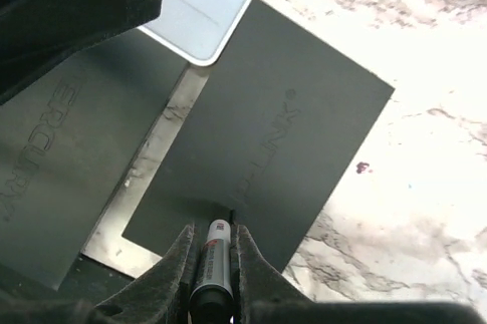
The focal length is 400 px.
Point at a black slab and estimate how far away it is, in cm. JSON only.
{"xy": [280, 118], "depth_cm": 23.1}
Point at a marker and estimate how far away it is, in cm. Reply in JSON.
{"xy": [211, 297], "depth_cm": 9.3}
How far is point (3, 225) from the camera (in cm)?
22.7
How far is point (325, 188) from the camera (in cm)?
24.1
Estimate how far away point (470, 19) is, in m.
0.255
